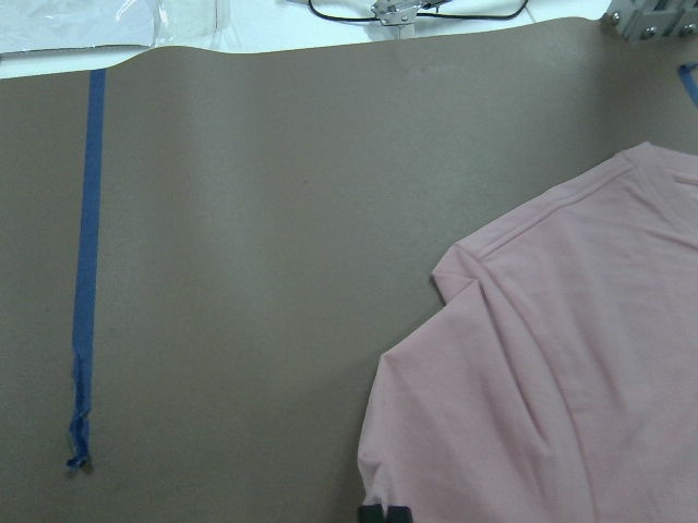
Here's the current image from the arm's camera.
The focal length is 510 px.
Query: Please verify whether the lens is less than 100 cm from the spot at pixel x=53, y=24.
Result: Yes.
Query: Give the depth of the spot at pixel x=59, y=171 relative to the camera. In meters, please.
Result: 0.295 m.
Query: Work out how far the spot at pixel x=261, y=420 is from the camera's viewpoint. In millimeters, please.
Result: 232 mm.
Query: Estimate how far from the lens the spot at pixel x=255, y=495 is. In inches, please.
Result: 8.6 in.
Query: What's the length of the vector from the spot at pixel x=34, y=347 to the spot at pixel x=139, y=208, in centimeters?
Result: 8.9 cm.
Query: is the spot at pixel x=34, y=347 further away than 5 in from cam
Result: Yes.
